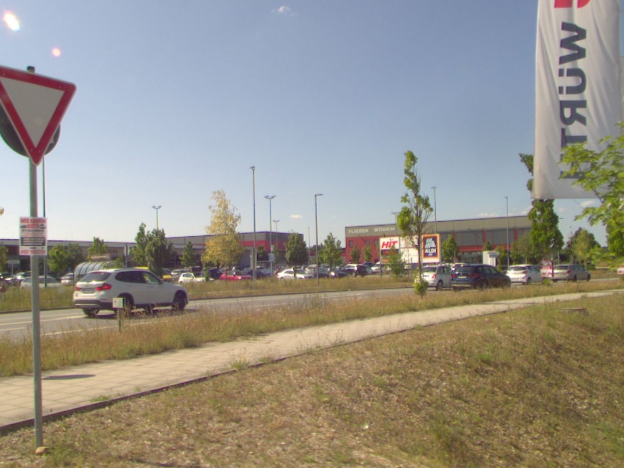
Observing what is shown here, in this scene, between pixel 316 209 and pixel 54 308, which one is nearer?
pixel 54 308

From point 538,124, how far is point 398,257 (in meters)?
44.8

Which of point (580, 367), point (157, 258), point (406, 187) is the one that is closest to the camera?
point (580, 367)

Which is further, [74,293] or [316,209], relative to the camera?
[316,209]

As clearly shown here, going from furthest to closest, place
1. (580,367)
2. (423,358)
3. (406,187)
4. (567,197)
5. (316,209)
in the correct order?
(316,209) > (406,187) > (580,367) > (567,197) > (423,358)

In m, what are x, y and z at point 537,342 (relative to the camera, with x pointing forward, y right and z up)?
(12.19, 4.49, -2.11)

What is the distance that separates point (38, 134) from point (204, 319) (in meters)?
8.08

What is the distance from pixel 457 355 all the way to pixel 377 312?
7463mm

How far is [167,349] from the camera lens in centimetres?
1005

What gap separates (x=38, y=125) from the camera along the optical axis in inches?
175

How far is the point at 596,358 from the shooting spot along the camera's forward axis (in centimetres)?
1364

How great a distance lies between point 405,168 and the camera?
22.4 meters

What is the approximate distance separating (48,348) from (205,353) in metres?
2.68

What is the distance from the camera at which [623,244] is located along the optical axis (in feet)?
128

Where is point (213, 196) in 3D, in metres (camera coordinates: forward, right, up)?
(42.03, -7.34, 2.66)

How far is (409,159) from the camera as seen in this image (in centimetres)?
2239

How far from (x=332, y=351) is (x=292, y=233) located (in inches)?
1847

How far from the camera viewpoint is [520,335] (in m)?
12.7

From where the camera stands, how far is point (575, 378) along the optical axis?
11.8 metres

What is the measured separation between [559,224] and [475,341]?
22.5 metres

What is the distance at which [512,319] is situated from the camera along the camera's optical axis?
14.1 metres

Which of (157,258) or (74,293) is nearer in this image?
(74,293)

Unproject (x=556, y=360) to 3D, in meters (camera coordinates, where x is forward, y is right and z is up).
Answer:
(12.29, 4.89, -2.48)
